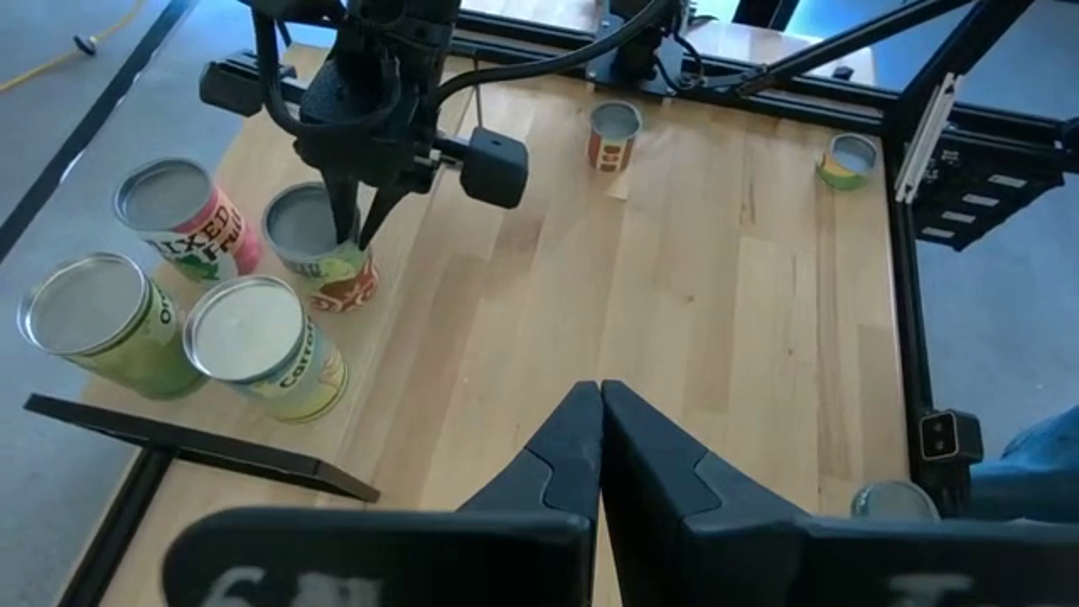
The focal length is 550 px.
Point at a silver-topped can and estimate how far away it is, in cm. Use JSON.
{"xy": [98, 317], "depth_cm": 31.9}
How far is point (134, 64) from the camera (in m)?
1.80
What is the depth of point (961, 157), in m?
0.75
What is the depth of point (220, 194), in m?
0.39
